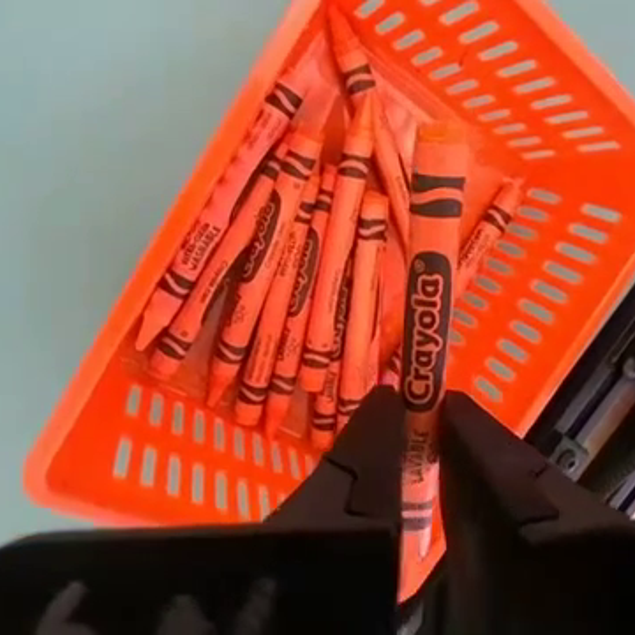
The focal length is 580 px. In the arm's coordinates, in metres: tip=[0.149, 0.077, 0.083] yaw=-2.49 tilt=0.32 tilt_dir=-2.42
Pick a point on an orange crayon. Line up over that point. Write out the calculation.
Orange crayon: pixel (422, 327)
Going straight down, the gripper lands at: (321, 301)
Offset right in the image ≈ -0.004 m
Offset up in the image ≈ 0.022 m, ignoring height (the point only appears below the landing spot because of the viewpoint)
Image right, in the arm's axes = (cos(yaw), sin(yaw)) = (cos(-2.49), sin(-2.49)) = (-0.795, -0.606)
Image up, in the arm's axes = (-sin(yaw), cos(yaw)) = (0.606, -0.795)
Move = offset right × image right + offset up × image up = -0.004 × (-0.795, -0.606) + 0.022 × (0.606, -0.795) = (0.017, -0.015) m
New position = tip + move = (0.149, 0.077) + (0.017, -0.015) = (0.166, 0.062) m
Length of the move = √(0.017² + (-0.015)²) = 0.023 m
Lined up to begin with (within 0.02 m)? 0.023 ≥ 0.02, so no
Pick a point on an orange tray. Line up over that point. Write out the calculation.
Orange tray: pixel (572, 159)
Going straight down, the gripper lands at: (321, 301)
Offset right in the image ≈ 0.077 m
Offset up in the image ≈ 0.042 m
Image right, in the arm's axes = (cos(yaw), sin(yaw)) = (cos(-2.49), sin(-2.49)) = (-0.795, -0.606)
Image up, in the arm's axes = (-sin(yaw), cos(yaw)) = (0.606, -0.795)
Move = offset right × image right + offset up × image up = 0.077 × (-0.795, -0.606) + 0.042 × (0.606, -0.795) = (-0.036, -0.080) m
New position = tip + move = (0.149, 0.077) + (-0.036, -0.080) = (0.113, -0.003) m
Length of the move = √((-0.036)² + (-0.080)²) = 0.088 m
Lined up to begin with (within 0.02 m)? 0.088 ≥ 0.02, so no
